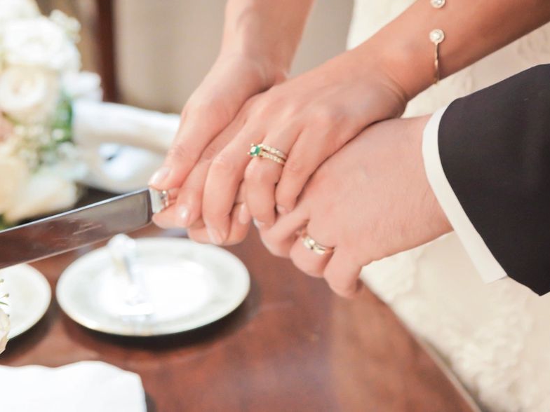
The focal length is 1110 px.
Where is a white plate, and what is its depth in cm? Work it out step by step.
Location: (168, 286)
Edges: (57, 296), (249, 279)
Size in pixels = √((249 − 57)² + (296 − 279)²) = 193 px
True size ≈ 17.0 cm
Depth = focal length × true size / size in pixels = 1110 × 17.0 / 193 = 97.8 cm
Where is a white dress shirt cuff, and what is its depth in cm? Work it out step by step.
Location: (454, 205)
Edges: (423, 130), (489, 282)
Size in pixels = √((489 − 423)² + (282 − 130)²) = 166 px
True size ≈ 11.5 cm
Depth = focal length × true size / size in pixels = 1110 × 11.5 / 166 = 76.9 cm
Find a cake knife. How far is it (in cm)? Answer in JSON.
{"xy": [71, 228], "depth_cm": 84.1}
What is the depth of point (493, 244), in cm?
75.7
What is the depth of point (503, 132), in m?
0.734
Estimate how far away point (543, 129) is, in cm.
71.5
